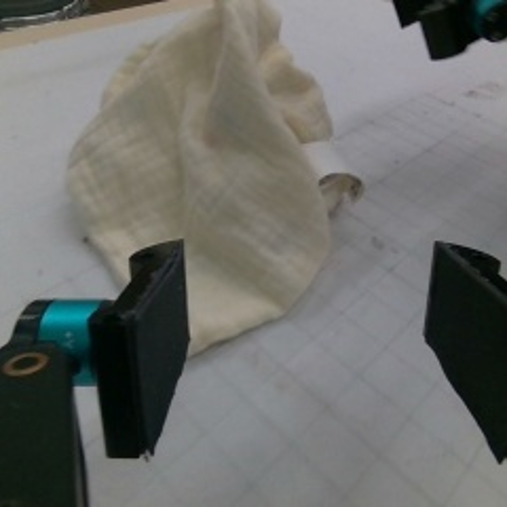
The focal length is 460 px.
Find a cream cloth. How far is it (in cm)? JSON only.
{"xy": [193, 170], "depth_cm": 20.3}
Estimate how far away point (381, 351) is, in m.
0.192
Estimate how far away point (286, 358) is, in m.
0.187
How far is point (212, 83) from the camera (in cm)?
20.1
